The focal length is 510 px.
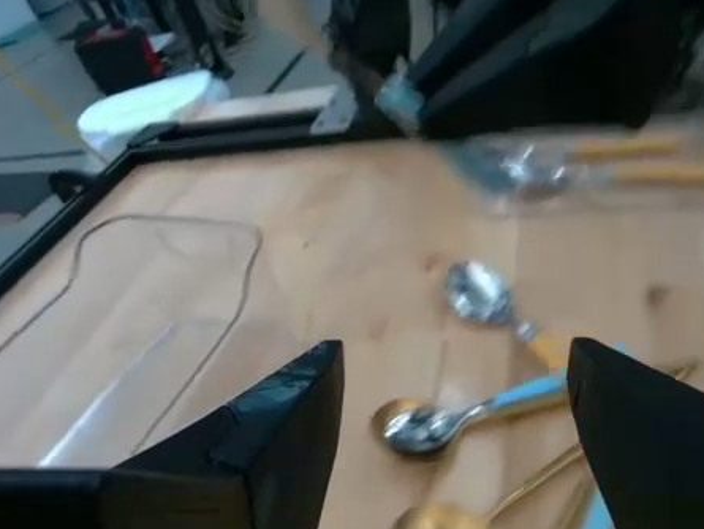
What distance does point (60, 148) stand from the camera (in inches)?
132.36

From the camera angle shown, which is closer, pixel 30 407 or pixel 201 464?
pixel 201 464

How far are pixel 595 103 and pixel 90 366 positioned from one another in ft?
1.462

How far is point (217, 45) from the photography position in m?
3.766

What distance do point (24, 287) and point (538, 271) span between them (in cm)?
54.0

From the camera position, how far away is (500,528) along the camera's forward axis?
262 millimetres

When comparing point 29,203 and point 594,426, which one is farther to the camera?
point 29,203

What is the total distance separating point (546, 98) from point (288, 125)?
582 millimetres

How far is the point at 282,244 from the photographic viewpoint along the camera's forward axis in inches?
20.46

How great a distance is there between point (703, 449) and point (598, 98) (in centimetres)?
13.8

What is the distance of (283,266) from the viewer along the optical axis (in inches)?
19.34

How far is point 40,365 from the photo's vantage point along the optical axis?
480 millimetres

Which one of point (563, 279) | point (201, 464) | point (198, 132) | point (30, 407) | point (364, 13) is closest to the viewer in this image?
point (201, 464)

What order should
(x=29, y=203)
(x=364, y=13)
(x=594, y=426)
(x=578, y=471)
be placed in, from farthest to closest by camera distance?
(x=29, y=203), (x=364, y=13), (x=578, y=471), (x=594, y=426)

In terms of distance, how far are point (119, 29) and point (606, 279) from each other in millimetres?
4073

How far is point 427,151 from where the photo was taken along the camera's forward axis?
0.584 meters

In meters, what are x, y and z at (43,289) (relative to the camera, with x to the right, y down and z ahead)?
(-0.327, 0.027, 0.576)

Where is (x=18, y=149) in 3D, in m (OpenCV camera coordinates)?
(-2.154, -0.742, 3.545)

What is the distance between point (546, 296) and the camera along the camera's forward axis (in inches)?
14.66

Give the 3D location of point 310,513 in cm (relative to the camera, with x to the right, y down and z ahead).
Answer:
(-0.7, 4.1, 8.4)

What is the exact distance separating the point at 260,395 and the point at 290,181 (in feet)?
1.811

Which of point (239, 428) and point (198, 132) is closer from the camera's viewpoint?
point (239, 428)

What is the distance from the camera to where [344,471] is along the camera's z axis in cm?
31.4
